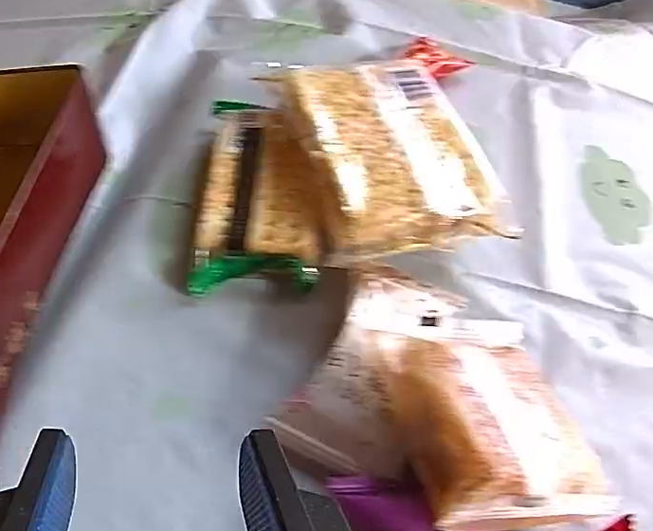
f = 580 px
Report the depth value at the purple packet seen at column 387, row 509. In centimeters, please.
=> I'd say 16.5 centimeters.
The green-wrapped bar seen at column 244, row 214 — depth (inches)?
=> The camera is 9.2 inches from the green-wrapped bar seen at column 244, row 214.
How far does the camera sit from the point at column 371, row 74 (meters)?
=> The depth is 0.265 meters.
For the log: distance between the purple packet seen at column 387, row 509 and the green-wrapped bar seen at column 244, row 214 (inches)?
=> My estimate is 5.0 inches.
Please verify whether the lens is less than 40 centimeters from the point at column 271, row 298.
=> Yes
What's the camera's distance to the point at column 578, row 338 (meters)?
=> 0.233 meters, roughly.
